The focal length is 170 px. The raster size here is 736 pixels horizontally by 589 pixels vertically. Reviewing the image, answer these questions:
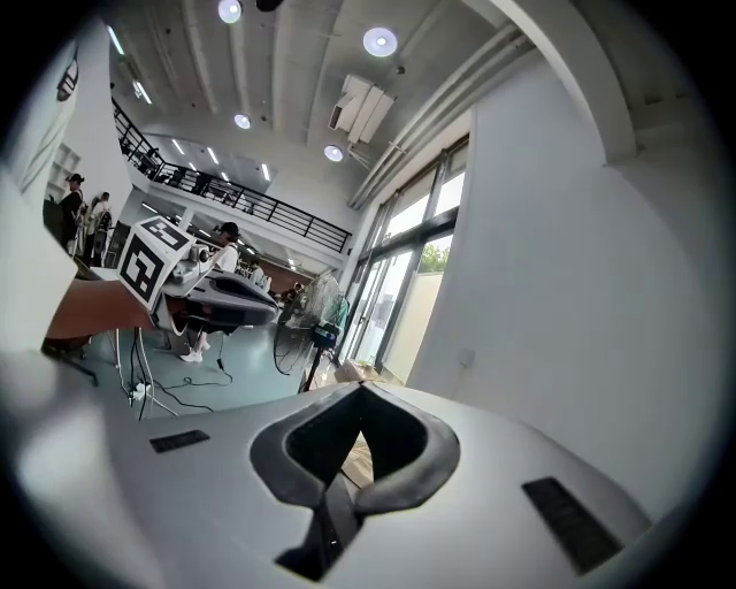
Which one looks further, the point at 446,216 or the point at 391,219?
the point at 391,219

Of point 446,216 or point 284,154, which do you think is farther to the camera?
point 284,154

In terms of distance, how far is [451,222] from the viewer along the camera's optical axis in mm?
1790

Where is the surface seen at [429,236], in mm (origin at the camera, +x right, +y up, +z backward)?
(851, 781, -2176)

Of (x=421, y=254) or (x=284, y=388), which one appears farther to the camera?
(x=421, y=254)

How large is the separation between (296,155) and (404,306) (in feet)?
18.785

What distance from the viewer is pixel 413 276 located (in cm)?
219.8

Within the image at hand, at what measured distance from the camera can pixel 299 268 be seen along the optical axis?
650.6cm

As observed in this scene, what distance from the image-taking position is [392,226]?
3591mm

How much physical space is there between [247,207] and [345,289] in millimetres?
3795

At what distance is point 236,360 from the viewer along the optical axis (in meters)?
2.054

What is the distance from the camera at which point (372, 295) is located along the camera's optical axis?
3032 mm

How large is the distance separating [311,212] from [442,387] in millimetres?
5457

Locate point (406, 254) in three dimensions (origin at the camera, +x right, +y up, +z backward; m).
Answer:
(0.633, 0.622, -2.618)

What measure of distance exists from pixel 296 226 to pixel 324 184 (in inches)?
65.72

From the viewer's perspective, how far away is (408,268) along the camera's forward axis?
2317mm

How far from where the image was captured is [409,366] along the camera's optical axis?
5.545 ft

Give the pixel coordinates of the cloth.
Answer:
(358, 457)
